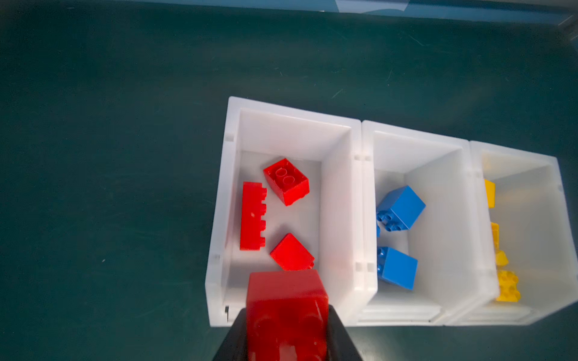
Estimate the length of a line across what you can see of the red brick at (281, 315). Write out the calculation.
Physical size: about 2.9 cm
Edges: (247, 315), (327, 315)
Size in the image = 327 - 247 = 80 px
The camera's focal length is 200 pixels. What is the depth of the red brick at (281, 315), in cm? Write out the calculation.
Depth = focal length * physical size / size in the image = 200 * 2.9 / 80 = 7.2 cm
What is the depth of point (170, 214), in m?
0.21
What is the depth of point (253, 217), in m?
0.20
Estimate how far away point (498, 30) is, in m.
0.37
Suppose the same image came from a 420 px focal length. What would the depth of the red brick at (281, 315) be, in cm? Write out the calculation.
Depth = focal length * physical size / size in the image = 420 * 2.9 / 80 = 15.2 cm
